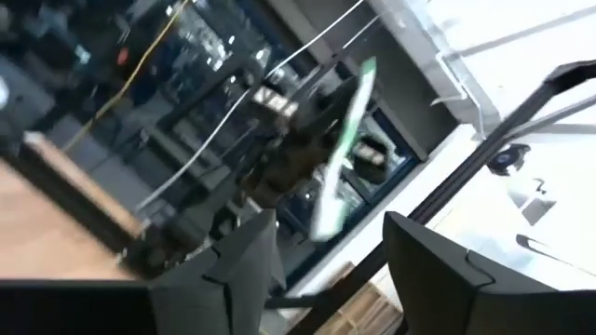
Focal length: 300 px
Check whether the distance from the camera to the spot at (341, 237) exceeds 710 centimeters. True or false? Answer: False.
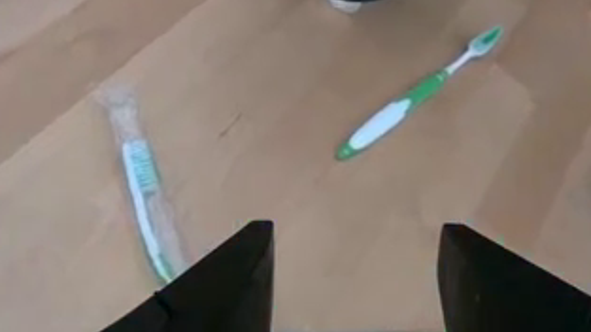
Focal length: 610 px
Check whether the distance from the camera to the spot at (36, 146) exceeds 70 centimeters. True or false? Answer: False.
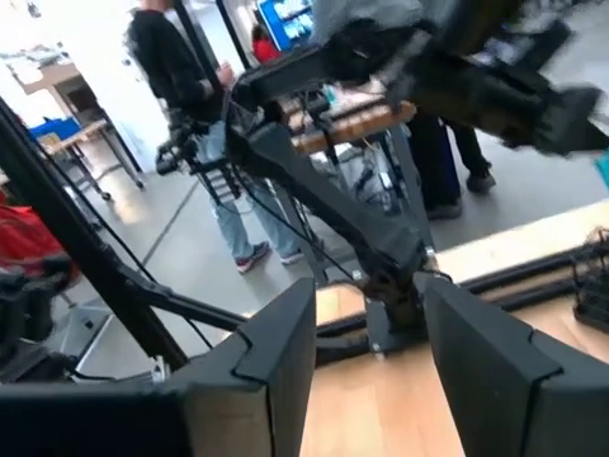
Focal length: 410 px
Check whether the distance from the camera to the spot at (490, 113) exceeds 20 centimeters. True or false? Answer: True.
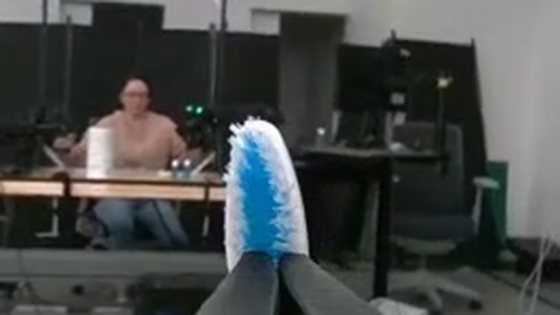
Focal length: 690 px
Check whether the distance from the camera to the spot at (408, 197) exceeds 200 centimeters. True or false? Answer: True.
